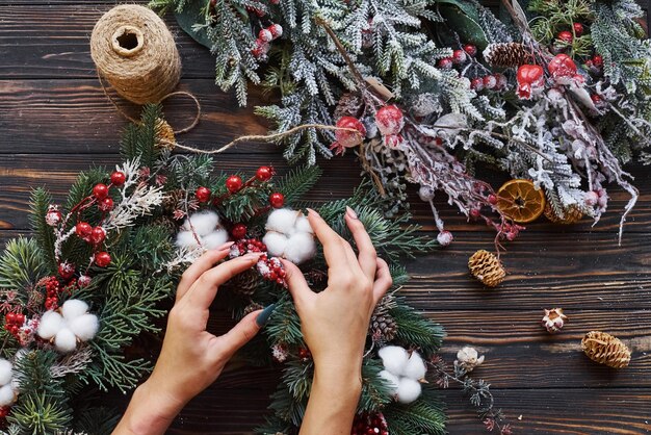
Measured across, the pine cone at (506, 54) comes to 1.1 inches.
The longest side of the pine cone at (506, 54) is approximately 2.2 inches.
The camera's distance to the pine cone at (506, 54) comes out to 45.2 inches.
